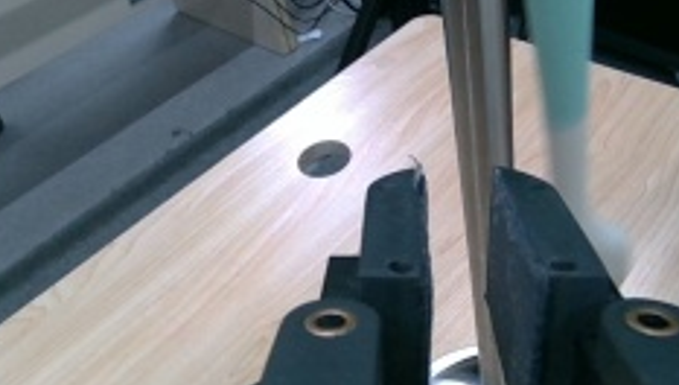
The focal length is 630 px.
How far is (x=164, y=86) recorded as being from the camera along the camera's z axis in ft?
6.35

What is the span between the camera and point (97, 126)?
1847mm

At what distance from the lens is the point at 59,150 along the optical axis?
179.5cm

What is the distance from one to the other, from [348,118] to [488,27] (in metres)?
0.46

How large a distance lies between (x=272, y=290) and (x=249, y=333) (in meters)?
0.04

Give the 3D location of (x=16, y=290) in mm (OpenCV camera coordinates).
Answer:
(-705, 214, 1438)

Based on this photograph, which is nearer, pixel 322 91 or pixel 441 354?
pixel 441 354

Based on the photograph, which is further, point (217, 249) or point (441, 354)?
point (217, 249)

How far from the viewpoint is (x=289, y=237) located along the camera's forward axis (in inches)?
20.64

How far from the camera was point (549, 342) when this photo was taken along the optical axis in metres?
0.07

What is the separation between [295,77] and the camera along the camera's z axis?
1838 mm

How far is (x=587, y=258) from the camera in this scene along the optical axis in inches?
2.98

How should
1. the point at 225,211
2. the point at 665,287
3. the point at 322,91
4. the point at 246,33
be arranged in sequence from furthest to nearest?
the point at 246,33 → the point at 322,91 → the point at 225,211 → the point at 665,287

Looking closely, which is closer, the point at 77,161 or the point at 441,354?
the point at 441,354

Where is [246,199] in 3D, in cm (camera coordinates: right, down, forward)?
(-8.1, 0.6, 56.9)

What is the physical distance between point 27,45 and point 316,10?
931 mm

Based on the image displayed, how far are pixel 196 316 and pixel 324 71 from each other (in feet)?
4.67

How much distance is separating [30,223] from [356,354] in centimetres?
170.4

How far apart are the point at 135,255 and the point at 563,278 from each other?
515 millimetres

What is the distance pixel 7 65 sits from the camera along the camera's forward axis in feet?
4.62

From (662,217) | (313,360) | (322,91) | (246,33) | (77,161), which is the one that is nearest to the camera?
(313,360)

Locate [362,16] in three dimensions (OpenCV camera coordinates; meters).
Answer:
(0.060, -0.427, 1.523)

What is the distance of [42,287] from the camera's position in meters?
1.43
